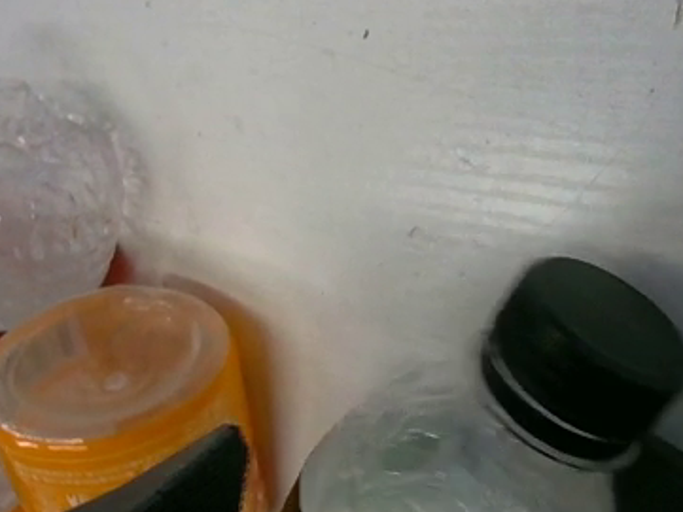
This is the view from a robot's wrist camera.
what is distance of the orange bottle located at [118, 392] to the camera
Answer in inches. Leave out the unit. 7.3
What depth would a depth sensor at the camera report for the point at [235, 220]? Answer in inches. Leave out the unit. 7.9
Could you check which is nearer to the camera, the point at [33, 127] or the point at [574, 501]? point at [574, 501]
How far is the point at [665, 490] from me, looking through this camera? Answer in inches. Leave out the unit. 4.2
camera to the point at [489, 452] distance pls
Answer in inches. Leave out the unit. 4.9
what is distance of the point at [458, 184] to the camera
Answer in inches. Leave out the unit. 5.9
